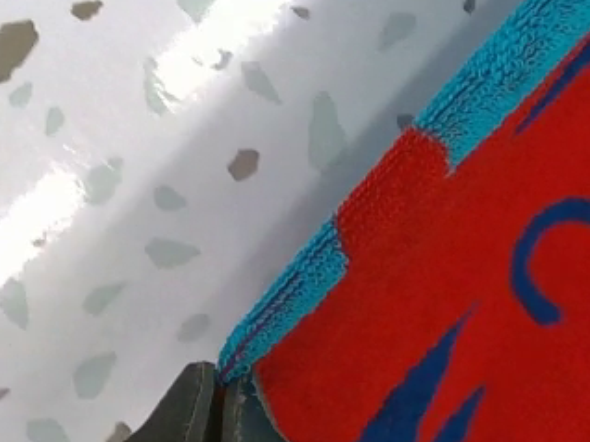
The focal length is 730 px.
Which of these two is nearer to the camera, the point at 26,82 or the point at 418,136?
the point at 418,136

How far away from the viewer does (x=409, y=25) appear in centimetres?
21.6

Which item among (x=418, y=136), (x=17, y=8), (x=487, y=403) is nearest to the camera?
(x=418, y=136)

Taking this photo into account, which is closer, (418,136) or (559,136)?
(418,136)

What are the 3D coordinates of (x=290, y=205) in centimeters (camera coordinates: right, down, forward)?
(-0.2, -0.5, 21.9)

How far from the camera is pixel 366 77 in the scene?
0.217 m

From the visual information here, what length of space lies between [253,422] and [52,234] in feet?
0.417

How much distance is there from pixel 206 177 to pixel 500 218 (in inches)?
3.45

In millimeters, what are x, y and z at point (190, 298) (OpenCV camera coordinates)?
(-32, 24, 219)

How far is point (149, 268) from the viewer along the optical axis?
21.6cm

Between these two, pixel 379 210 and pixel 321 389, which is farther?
pixel 321 389

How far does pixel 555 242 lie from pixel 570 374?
4.3cm

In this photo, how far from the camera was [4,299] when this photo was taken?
21.2 centimetres

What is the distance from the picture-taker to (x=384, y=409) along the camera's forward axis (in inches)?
8.77

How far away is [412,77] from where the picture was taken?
21.8 cm

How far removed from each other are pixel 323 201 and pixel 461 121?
82 mm

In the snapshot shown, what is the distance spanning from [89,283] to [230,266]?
0.043 meters

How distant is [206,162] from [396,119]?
58 mm

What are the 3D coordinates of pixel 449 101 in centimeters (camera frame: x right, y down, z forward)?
(3.0, -2.3, 14.2)

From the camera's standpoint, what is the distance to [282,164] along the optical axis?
217 mm

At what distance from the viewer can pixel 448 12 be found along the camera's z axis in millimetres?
217

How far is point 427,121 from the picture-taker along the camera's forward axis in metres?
0.142

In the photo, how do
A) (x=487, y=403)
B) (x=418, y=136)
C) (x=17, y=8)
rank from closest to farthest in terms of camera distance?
(x=418, y=136)
(x=17, y=8)
(x=487, y=403)
